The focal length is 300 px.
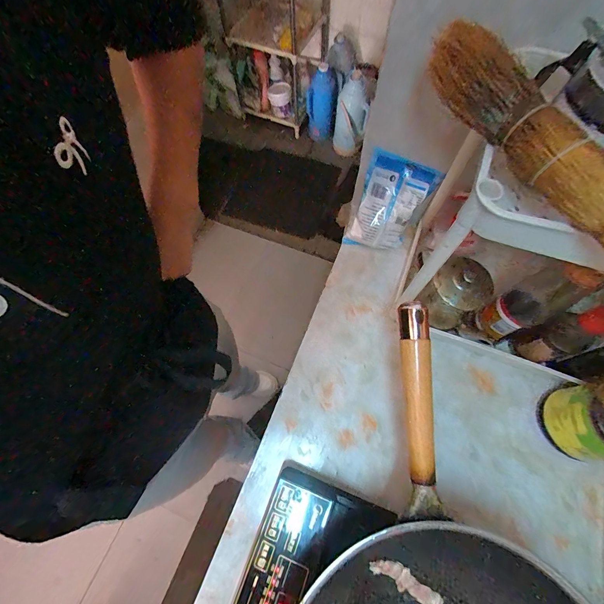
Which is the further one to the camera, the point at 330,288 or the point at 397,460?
the point at 330,288

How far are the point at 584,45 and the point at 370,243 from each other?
0.350 m

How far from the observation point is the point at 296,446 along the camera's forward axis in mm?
458

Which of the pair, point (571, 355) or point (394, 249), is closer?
point (571, 355)

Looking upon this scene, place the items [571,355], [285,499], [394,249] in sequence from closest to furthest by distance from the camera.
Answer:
[285,499]
[571,355]
[394,249]

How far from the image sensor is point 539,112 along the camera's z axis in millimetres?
226

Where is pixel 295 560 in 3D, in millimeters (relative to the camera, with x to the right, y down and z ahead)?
(-8, 307, 361)

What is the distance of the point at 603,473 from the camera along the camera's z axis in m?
0.397

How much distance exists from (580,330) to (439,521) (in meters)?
0.309

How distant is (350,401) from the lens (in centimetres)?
47.1

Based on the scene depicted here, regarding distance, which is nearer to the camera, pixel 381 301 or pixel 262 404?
pixel 381 301

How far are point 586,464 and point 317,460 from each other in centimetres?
36.2

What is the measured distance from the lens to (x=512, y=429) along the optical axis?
0.448 m

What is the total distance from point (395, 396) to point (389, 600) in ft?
0.751

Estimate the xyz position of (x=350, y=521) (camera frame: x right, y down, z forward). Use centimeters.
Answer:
(6.1, 27.3, 37.9)

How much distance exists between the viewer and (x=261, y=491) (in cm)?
43.8

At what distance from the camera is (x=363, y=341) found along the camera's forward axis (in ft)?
1.659

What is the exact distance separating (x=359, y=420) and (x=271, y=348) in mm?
828

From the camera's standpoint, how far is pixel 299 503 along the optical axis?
15.09 inches

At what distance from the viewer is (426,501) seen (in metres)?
0.306

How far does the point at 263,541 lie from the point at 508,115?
19.85 inches

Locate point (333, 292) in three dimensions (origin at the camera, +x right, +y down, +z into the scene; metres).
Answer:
(0.056, -0.018, 0.543)

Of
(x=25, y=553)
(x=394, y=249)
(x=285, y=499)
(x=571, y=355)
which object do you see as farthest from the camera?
(x=25, y=553)
